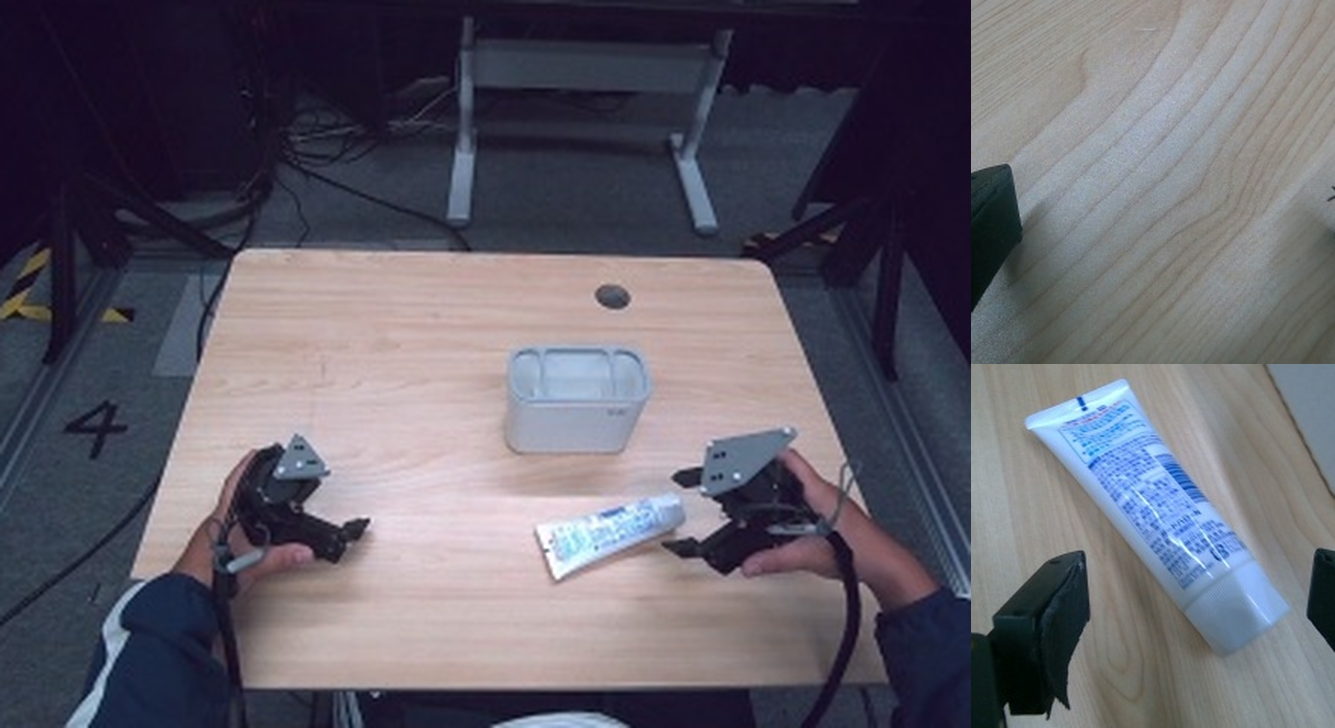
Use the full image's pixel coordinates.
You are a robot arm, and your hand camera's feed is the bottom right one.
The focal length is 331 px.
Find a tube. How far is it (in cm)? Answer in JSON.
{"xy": [1153, 507], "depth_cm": 14.1}
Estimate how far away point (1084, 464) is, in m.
0.157
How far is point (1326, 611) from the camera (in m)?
0.091
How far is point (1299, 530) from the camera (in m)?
0.182
